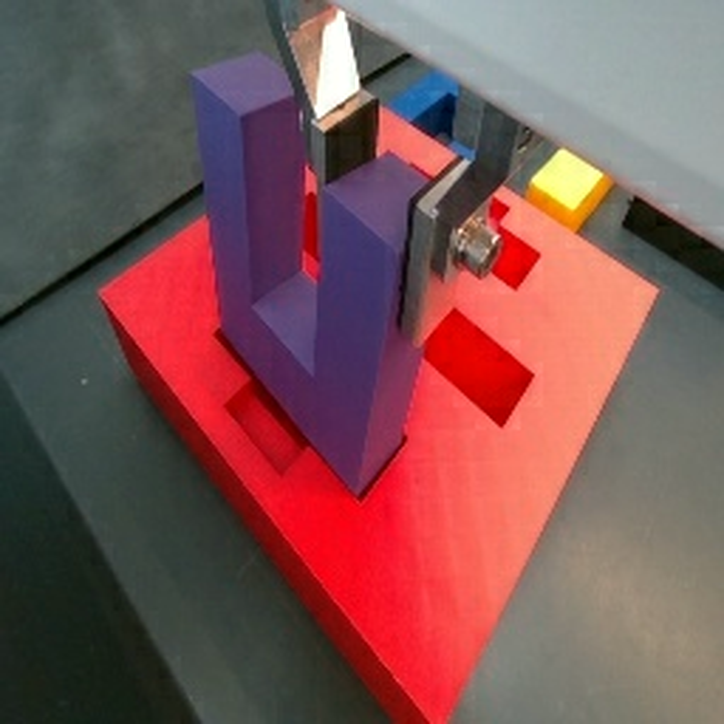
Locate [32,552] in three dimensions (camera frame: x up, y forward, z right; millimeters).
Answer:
(-57, 178, -131)

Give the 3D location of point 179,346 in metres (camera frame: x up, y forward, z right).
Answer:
(0.007, 0.226, -0.089)

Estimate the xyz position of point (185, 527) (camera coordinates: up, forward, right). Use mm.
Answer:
(-65, 236, -90)

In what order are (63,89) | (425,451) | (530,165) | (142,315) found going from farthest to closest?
(530,165)
(63,89)
(142,315)
(425,451)

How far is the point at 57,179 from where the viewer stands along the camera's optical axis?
12.19 inches

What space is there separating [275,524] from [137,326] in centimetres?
11.3

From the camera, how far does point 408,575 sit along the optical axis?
0.18 meters

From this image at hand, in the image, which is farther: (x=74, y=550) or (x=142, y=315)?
(x=142, y=315)

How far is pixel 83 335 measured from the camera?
0.972ft

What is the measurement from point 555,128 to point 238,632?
209 mm

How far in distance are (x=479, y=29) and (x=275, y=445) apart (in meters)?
0.19

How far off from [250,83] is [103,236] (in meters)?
0.22

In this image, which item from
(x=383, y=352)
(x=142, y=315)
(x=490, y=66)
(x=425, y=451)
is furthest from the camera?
(x=142, y=315)

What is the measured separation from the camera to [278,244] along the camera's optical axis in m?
0.19

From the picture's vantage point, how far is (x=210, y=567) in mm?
226

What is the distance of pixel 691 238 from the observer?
1.128 feet

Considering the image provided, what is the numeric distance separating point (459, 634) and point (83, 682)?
5.33 inches

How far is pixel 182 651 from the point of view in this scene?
207 mm

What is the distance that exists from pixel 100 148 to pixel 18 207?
0.06m

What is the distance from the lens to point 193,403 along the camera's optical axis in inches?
8.29

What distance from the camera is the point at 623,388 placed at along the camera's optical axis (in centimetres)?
29.3

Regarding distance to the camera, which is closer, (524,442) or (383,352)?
(383,352)
